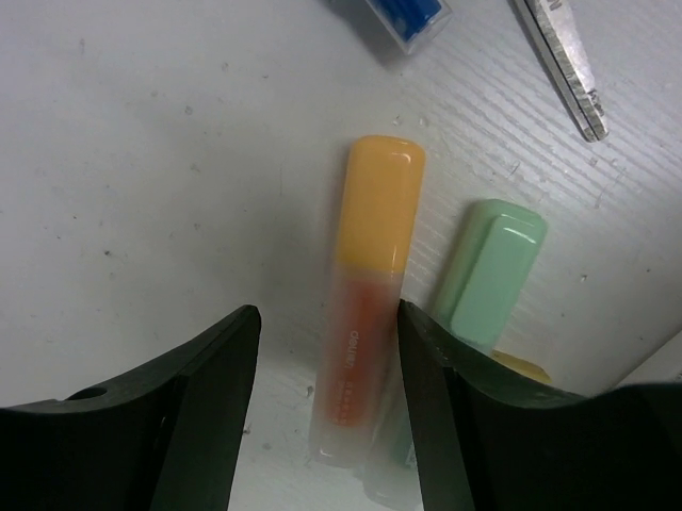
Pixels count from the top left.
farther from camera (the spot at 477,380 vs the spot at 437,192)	the spot at 437,192
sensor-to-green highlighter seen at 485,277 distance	14.0 cm
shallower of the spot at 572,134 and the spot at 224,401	the spot at 224,401
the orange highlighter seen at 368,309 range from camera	13.9 cm
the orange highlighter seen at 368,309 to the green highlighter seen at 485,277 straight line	4.0 cm
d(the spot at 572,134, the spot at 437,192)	4.7 cm
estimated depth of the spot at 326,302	15.5 cm
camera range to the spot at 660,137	13.4 cm
